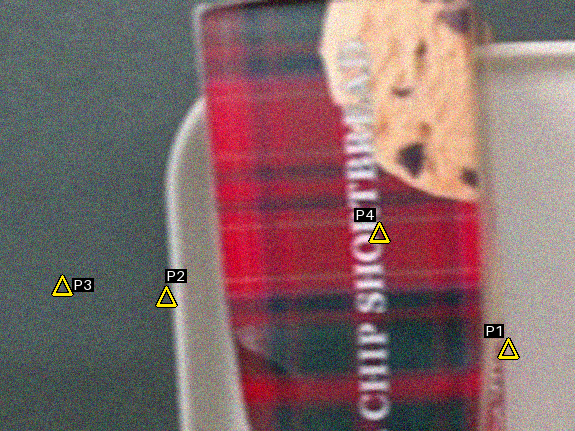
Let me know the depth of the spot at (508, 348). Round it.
Roughly 21 centimeters.
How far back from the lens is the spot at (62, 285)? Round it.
Roughly 24 centimeters.
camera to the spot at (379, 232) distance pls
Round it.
Roughly 12 centimeters.
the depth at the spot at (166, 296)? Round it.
Roughly 24 centimeters.
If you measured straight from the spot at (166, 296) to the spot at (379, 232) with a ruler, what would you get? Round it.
Roughly 12 centimeters.
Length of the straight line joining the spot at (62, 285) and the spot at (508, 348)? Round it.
Roughly 12 centimeters.
